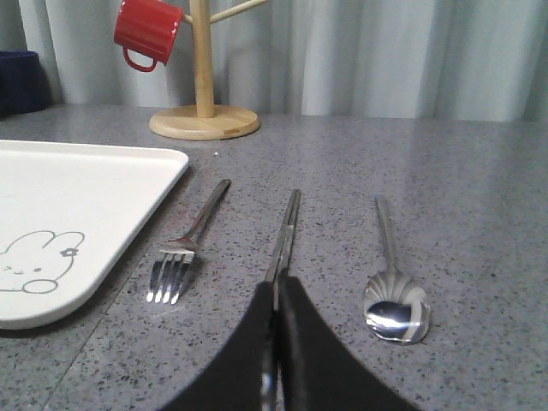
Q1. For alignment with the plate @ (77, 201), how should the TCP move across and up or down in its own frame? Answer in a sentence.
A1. Move 0.170 m to the left and 0.061 m down.

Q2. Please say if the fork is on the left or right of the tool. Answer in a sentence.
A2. For the fork, it's left.

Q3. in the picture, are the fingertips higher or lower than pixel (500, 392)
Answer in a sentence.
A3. The fingertips are higher in the picture.

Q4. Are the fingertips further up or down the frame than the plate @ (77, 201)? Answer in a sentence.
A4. The fingertips are further down in the frame.

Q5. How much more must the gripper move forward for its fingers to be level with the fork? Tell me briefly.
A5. Still 0.138 m.

